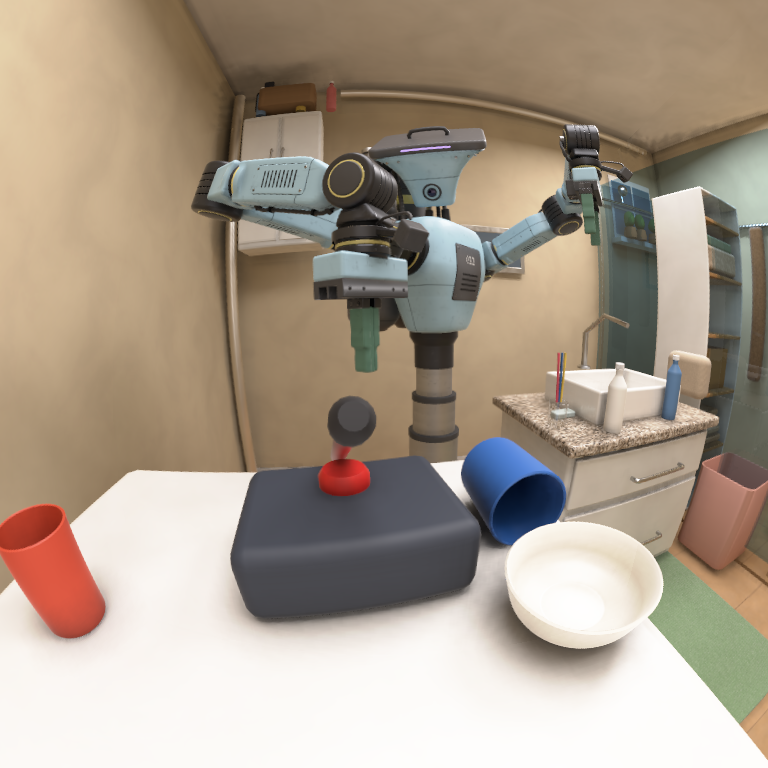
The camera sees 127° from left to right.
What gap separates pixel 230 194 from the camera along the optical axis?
41.1 centimetres

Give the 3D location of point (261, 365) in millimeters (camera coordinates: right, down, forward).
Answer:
(-758, -115, 2047)

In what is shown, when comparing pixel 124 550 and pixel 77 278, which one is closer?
pixel 124 550

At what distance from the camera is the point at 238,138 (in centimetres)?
158.9

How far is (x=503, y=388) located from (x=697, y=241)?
1541 mm

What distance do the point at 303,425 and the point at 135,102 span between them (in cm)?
195.0

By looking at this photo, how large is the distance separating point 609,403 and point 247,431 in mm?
1876

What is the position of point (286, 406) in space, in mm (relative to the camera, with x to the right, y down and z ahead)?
(-615, 142, 2118)

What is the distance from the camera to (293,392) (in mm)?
2104

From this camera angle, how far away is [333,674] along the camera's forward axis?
0.535 feet

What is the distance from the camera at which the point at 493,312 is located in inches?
83.52

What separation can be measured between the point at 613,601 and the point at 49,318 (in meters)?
1.073

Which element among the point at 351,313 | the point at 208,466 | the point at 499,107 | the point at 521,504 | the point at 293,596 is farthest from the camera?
the point at 499,107

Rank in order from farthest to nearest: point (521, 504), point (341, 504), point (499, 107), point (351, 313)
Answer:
1. point (499, 107)
2. point (351, 313)
3. point (521, 504)
4. point (341, 504)

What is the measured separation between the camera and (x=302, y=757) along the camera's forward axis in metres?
0.102

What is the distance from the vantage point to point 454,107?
1787mm

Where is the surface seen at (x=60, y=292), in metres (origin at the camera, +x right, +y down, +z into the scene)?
(-0.798, -0.226, 0.565)

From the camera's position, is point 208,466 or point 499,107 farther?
point 499,107

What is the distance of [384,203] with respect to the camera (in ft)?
1.183

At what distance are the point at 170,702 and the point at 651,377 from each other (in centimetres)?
166.1

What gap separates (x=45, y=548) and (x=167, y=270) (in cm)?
131.6

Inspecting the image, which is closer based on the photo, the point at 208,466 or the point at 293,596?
the point at 293,596

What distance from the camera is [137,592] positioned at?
0.206 metres
